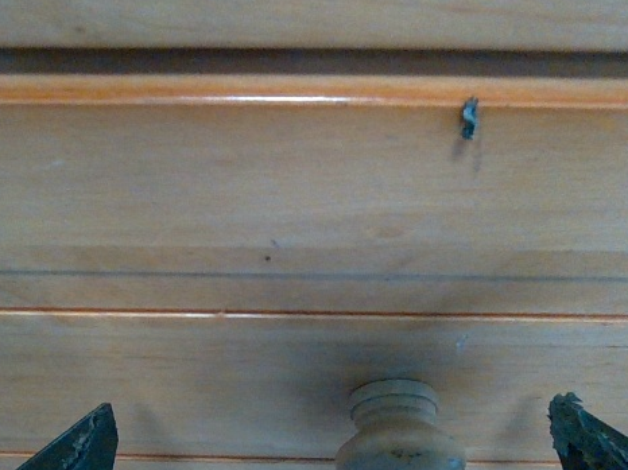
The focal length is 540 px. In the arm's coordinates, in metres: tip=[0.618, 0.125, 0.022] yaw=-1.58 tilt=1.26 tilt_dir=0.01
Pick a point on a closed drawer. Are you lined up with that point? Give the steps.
Closed drawer: at (255, 210)
Where the gripper would land if it went straight down: (323, 417)
Error right in the picture ≈ -0.009 m
Error up in the picture ≈ 0.004 m
Picture right, in the arm's axes = (cos(yaw), sin(yaw)) = (cos(-1.58), sin(-1.58)) = (-0.009, -1.000)
Picture up, in the arm's axes = (-sin(yaw), cos(yaw)) = (1.000, -0.009)
Move = error right × picture right + error up × picture up = -0.009 × (-0.009, -1.000) + 0.004 × (1.000, -0.009) = (0.004, 0.009) m
New position = tip + move = (0.618, 0.125) + (0.004, 0.009) = (0.622, 0.134) m
Distance to move = √(0.004² + 0.009²) = 0.010 m
Lined up (within 0.02 m)? 0.010 < 0.02, so yes
